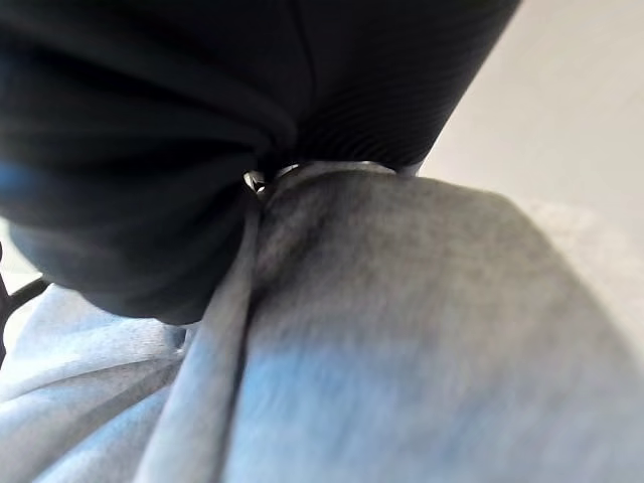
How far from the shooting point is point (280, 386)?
0.065 m

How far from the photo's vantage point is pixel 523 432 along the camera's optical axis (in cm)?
6.4

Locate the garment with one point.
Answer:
(403, 332)

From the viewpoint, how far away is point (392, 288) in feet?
0.256

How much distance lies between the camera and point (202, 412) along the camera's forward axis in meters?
0.063

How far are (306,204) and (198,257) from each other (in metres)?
0.033

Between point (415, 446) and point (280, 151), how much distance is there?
6.4 cm

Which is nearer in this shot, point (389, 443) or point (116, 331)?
point (389, 443)

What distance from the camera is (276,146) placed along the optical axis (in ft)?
0.205

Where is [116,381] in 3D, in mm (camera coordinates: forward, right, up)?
(97, -58, -38)

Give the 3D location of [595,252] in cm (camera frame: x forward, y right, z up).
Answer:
(10.8, 9.8, 0.2)

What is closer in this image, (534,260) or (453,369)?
(453,369)

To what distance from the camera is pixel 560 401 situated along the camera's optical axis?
0.225 ft

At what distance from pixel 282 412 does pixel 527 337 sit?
2.39 inches

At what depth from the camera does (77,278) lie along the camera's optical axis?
6.1 centimetres

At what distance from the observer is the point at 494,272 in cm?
8.6

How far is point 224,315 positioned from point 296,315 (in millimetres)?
16
